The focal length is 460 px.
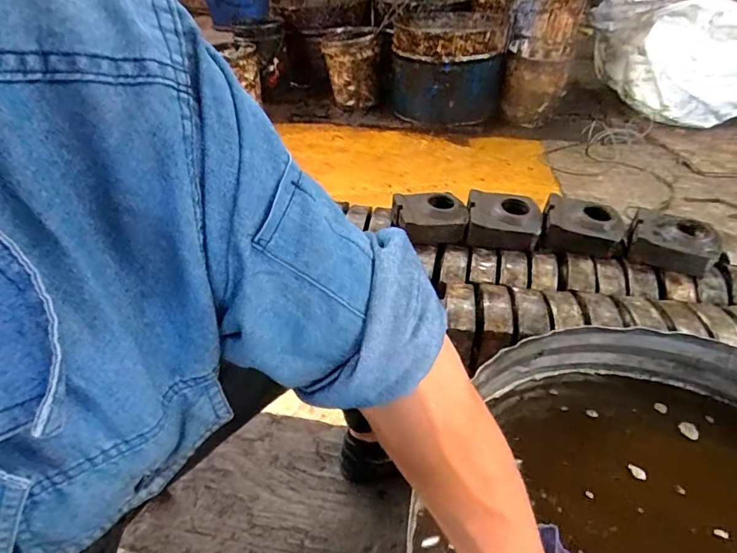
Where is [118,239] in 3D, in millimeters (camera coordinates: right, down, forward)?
(-118, -18, 216)

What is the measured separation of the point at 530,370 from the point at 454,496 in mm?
397

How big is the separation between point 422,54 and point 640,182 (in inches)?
45.69

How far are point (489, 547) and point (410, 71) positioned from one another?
7.948ft

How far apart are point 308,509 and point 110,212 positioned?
2.559ft

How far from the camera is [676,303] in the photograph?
1.051 m

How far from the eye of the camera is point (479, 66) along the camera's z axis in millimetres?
2174

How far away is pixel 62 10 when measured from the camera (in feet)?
0.555

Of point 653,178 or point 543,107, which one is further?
point 543,107

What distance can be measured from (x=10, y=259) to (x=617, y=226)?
1.243 meters

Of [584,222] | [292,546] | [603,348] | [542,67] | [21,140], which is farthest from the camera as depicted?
[542,67]

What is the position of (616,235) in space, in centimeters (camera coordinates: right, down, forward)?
(62.0, -10.4, 114.4)

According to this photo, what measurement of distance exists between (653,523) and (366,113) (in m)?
2.433

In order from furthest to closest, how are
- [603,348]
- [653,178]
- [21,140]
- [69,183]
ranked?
[653,178]
[603,348]
[69,183]
[21,140]

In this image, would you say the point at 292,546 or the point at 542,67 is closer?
the point at 292,546

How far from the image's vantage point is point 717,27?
2150 millimetres

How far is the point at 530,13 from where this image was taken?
96.60 inches

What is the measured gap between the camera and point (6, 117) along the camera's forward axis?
0.548 feet

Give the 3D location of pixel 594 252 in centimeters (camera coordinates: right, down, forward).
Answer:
(58.6, -6.3, 118.7)

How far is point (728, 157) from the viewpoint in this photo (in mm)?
2150

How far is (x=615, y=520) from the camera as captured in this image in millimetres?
518

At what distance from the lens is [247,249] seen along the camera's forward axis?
0.751ft

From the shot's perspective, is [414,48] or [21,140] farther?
[414,48]
